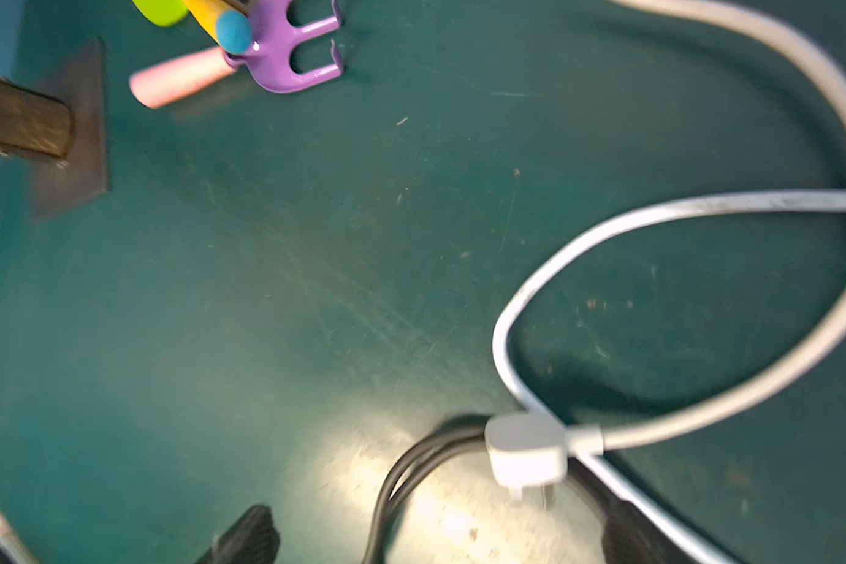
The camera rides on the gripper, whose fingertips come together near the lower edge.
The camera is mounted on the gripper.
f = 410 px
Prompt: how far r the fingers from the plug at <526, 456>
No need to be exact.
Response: 4 inches

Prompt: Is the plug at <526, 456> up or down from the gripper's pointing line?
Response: down

